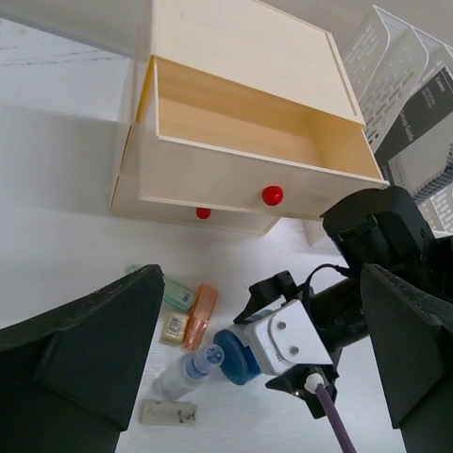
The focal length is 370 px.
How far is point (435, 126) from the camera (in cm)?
57.6
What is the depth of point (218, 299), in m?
0.479
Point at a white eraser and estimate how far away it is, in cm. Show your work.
Position in the image: (159, 412)
Edges: (142, 412), (195, 412)
Apparent span = 195 - 142 = 53 px
Actual span ≈ 5.4 cm
Distance from the camera = focal length * actual span / apparent span = 370 * 5.4 / 53 = 37.7 cm
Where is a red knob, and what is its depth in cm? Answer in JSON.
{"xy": [272, 193], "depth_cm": 32.8}
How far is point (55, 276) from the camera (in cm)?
39.9
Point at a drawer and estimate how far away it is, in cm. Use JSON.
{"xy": [226, 151], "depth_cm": 28.1}
